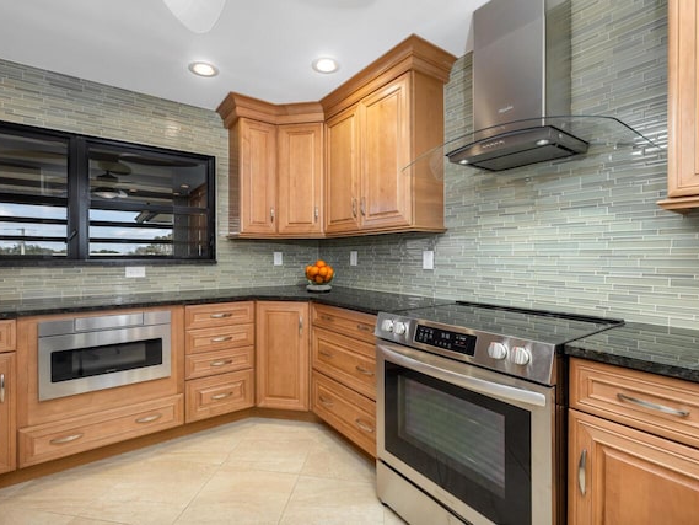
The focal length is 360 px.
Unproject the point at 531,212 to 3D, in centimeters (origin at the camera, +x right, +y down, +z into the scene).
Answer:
(94, -26, 190)

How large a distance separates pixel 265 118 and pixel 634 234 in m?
2.54

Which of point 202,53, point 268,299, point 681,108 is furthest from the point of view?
point 268,299

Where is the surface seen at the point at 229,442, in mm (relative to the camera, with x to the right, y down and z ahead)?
(-797, 1183, 2354)

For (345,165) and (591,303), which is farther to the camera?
(345,165)

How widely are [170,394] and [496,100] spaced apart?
2537mm

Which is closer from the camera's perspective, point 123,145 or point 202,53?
point 202,53

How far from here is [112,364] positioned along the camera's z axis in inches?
83.1

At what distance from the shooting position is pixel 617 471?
106cm

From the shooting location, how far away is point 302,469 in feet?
6.75

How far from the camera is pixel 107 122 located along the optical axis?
8.33 feet

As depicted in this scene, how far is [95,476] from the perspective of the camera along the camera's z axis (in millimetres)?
1960

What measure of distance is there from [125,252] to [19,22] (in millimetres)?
1431

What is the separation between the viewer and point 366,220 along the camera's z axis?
8.12 feet

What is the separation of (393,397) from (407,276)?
107 centimetres

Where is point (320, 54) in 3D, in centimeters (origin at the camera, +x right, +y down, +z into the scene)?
(-18, -126, 219)

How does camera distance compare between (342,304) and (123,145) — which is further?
(123,145)

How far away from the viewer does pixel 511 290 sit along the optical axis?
1.99 metres

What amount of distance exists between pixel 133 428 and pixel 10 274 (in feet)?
4.04

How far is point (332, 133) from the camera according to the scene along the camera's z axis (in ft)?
9.27

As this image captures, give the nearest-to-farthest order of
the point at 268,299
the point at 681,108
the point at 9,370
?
1. the point at 681,108
2. the point at 9,370
3. the point at 268,299

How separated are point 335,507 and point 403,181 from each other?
179 centimetres

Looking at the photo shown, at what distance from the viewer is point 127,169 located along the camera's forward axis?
2.64 meters
